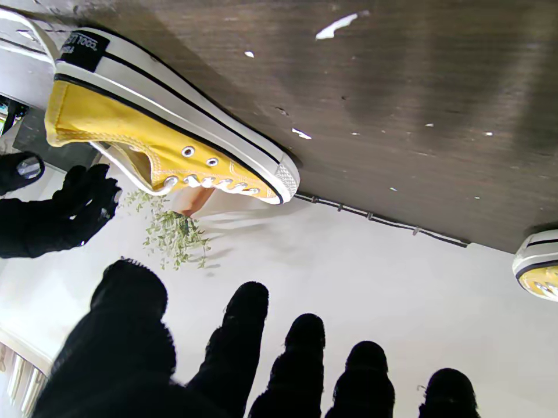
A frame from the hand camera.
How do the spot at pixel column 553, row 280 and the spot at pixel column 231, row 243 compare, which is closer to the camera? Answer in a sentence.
The closer one is the spot at pixel column 553, row 280.

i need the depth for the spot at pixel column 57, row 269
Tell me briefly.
Roughly 71 centimetres from the viewpoint.

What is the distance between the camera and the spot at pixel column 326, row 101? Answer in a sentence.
The camera is 16 centimetres from the spot at pixel column 326, row 101.

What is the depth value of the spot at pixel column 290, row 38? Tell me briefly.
12 centimetres from the camera.

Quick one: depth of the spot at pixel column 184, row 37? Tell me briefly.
15 centimetres, roughly.

